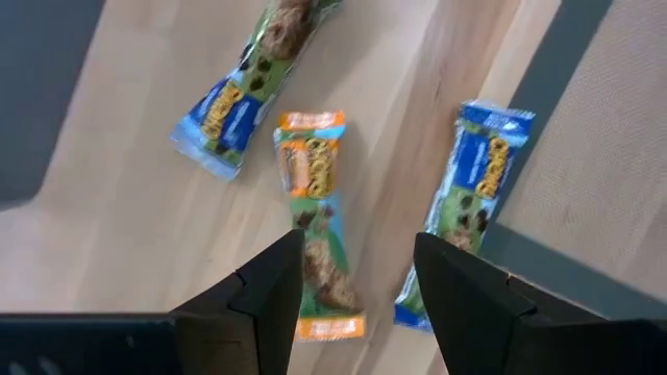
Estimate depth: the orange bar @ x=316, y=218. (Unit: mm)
193 millimeters
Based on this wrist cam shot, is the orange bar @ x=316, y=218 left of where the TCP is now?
yes
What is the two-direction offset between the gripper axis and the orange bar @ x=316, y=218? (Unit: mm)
left: 22 millimeters; down: 26 millimeters
